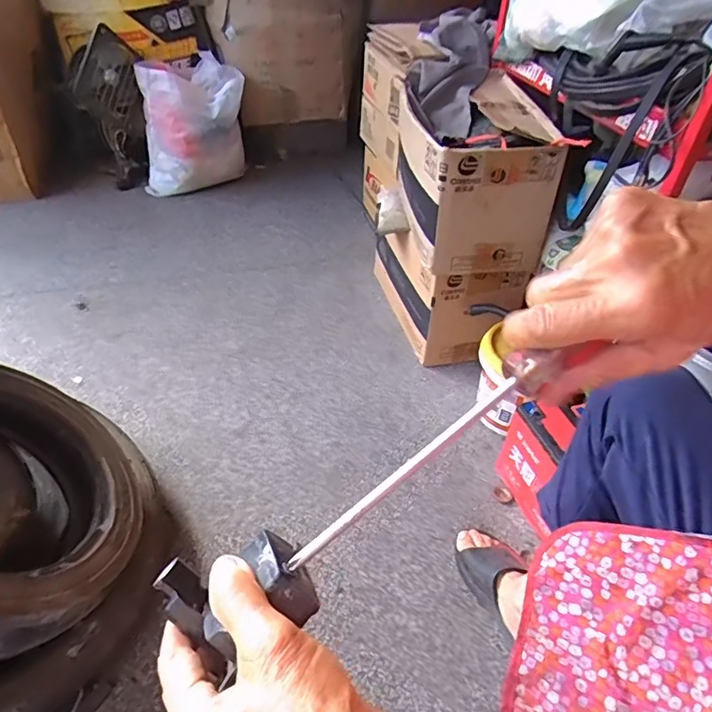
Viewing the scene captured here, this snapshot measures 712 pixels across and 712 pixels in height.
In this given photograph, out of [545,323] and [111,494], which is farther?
[111,494]

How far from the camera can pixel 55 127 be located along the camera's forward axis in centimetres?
158.3

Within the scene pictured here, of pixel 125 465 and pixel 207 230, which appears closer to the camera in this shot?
pixel 125 465

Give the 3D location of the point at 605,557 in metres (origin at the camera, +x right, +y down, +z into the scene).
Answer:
(0.224, 0.180, 0.475)

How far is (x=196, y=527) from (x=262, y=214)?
105.1cm

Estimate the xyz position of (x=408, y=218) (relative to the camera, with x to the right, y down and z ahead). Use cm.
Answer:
(10.8, -28.5, 109.3)

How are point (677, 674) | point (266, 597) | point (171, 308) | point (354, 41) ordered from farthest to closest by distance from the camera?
1. point (354, 41)
2. point (171, 308)
3. point (677, 674)
4. point (266, 597)

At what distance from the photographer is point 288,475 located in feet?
3.019

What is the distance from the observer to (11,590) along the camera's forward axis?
0.539 meters

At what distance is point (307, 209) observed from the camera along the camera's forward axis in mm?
1631

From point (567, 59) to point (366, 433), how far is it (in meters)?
0.703

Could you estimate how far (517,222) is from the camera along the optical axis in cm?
92.0

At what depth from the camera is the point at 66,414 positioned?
2.478ft

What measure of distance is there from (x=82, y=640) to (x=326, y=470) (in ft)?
1.408

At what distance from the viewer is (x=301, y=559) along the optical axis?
0.256 m

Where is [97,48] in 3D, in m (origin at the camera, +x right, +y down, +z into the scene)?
(-0.702, -0.834, 1.437)

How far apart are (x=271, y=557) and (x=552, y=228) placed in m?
0.872

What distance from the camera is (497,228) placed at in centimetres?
93.1

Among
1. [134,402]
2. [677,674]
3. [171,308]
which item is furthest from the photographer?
[171,308]

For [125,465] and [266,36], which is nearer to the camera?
[125,465]

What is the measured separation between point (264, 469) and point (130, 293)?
25.03 inches

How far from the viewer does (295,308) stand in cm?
125.5

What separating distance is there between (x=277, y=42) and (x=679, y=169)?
4.025ft
